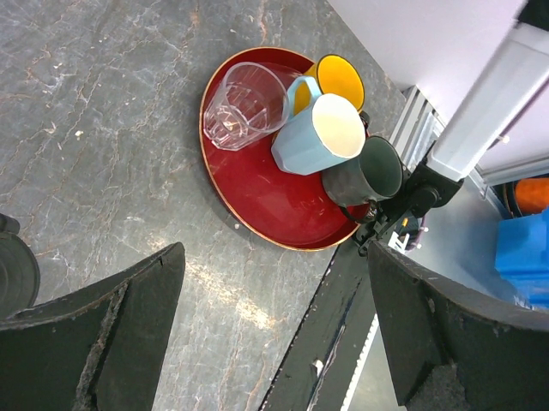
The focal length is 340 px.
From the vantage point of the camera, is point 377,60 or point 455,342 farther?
point 377,60

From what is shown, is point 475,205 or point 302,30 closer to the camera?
point 302,30

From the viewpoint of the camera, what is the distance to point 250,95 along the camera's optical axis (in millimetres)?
422

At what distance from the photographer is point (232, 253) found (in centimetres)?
42.1

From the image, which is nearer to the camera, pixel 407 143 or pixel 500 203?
pixel 407 143

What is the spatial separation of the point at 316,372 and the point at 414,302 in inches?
15.86

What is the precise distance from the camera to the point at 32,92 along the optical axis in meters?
0.34

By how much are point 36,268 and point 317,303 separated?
334 millimetres

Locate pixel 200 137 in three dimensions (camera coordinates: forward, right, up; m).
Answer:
(0.397, -0.094, 0.082)

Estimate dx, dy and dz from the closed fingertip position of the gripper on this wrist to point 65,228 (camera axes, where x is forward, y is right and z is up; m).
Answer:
(0.180, -0.210, -0.003)

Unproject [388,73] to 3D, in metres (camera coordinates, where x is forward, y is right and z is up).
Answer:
(0.724, 0.235, 0.289)

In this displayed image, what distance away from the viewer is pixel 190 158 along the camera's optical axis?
0.41 metres

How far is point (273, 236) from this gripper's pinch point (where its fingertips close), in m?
0.30

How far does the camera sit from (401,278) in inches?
4.26

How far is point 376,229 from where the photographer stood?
1.783 ft

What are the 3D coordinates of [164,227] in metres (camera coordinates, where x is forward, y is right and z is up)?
(0.381, -0.131, -0.024)

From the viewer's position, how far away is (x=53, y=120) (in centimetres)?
34.2

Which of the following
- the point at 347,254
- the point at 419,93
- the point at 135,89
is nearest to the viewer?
the point at 135,89

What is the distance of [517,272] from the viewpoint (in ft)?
2.36

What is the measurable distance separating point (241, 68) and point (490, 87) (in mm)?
270

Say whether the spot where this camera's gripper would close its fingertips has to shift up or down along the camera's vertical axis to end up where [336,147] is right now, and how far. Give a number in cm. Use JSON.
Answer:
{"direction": "up", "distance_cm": 8.7}

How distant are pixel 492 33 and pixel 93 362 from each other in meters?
0.75

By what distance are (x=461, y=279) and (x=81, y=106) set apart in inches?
28.01

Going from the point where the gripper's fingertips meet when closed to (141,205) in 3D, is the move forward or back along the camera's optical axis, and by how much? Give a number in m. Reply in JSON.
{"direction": "forward", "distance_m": 0.224}

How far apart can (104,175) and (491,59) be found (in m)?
0.42

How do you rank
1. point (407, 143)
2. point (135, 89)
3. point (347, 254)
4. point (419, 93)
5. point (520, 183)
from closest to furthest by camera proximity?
point (135, 89) → point (347, 254) → point (407, 143) → point (419, 93) → point (520, 183)

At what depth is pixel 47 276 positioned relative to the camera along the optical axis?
0.31 m
